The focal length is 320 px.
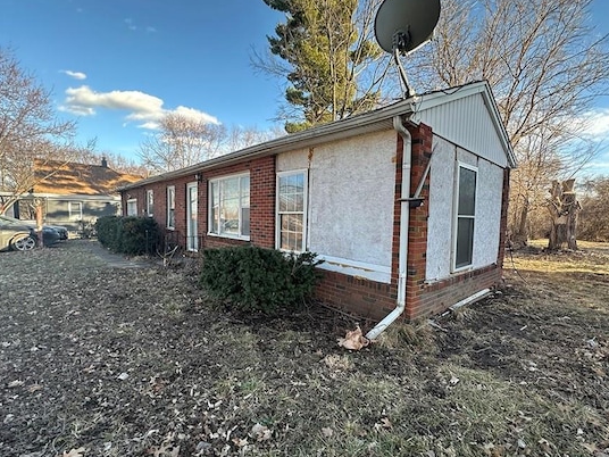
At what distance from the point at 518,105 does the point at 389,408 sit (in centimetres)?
1414

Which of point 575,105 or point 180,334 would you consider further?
point 575,105

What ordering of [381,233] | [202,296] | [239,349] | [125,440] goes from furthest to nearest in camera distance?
[202,296]
[381,233]
[239,349]
[125,440]

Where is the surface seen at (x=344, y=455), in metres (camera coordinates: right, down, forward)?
(0.27, 1.50, 2.07)

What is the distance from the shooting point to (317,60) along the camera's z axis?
14300 millimetres

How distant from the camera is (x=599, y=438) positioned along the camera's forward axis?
2.15 meters

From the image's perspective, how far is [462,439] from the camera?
2176 millimetres

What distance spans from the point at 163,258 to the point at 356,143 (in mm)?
7636

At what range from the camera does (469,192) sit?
212 inches

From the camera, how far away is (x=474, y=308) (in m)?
5.30

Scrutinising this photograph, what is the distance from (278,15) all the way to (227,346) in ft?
48.9

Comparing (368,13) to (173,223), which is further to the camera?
(368,13)

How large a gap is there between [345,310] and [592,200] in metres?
19.5

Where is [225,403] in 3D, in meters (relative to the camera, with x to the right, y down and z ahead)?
(-0.65, 1.46, 2.69)

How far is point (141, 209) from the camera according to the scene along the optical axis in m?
13.9

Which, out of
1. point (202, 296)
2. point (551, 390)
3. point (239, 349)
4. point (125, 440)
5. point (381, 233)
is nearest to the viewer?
point (125, 440)

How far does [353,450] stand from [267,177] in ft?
16.3

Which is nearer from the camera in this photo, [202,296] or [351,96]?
[202,296]

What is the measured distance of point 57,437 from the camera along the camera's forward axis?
233cm

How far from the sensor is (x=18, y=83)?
18579mm

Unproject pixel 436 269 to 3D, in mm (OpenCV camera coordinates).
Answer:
(1930, 610, 4595)

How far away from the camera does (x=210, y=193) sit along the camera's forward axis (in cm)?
873

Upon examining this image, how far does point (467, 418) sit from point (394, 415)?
1.83 ft
